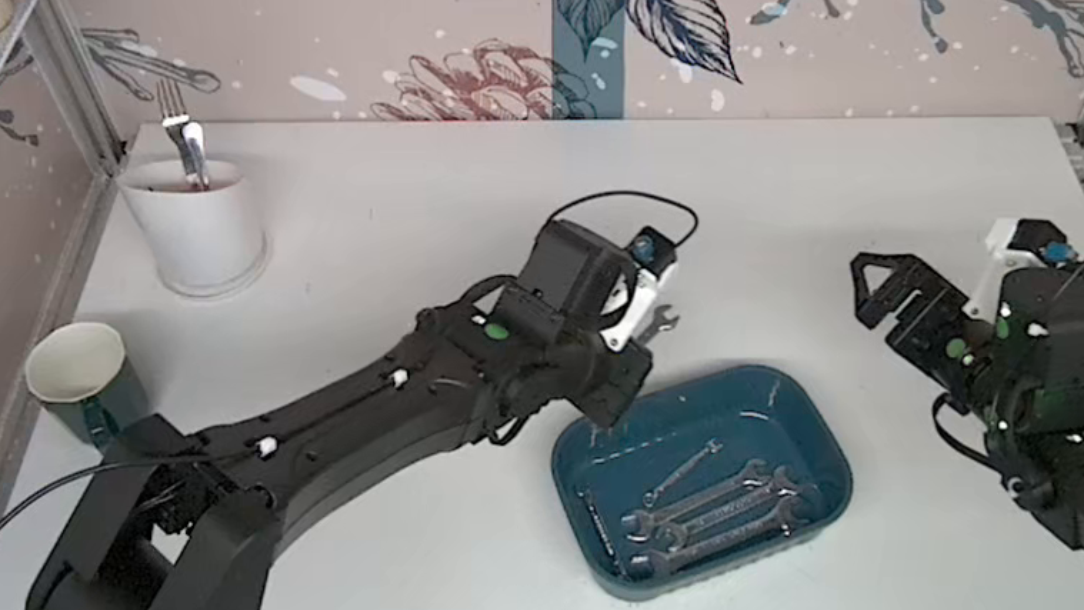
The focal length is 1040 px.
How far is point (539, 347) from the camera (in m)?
0.690
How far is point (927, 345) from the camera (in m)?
0.794
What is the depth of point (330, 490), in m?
0.528
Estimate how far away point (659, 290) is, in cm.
80.6
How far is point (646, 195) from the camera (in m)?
0.691
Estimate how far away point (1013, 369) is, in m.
0.696
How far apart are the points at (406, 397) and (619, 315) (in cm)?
20.9
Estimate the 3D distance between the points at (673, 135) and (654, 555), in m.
0.539
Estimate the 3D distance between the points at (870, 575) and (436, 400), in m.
0.515
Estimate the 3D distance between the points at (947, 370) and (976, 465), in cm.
7.2
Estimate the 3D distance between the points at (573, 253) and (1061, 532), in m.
0.351
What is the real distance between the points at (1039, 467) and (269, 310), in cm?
74.6
